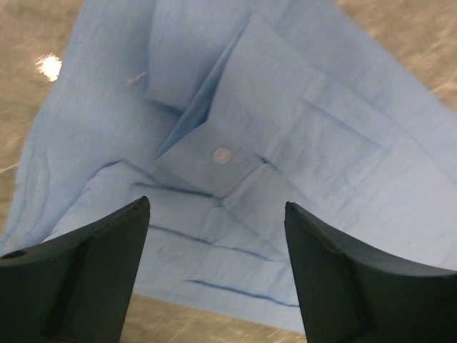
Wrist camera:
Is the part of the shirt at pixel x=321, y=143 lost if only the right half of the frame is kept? no
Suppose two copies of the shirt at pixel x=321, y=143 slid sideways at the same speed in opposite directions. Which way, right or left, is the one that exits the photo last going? left
